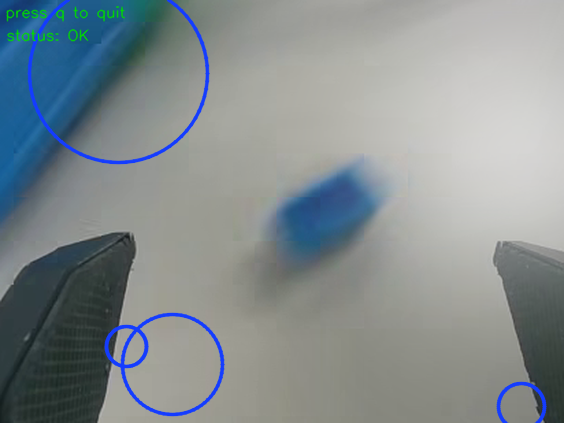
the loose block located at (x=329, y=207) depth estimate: 164 millimeters
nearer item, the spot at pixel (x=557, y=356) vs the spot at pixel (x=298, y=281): the spot at pixel (x=557, y=356)
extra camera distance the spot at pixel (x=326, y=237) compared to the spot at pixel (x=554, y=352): 80 millimeters
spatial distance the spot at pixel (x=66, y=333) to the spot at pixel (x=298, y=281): 92 millimeters
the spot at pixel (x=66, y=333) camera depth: 68 millimeters
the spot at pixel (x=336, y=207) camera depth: 164 millimeters
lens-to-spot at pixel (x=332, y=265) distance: 156 millimeters
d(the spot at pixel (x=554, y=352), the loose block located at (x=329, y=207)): 91 millimeters
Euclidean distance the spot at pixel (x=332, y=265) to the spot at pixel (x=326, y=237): 9 millimeters
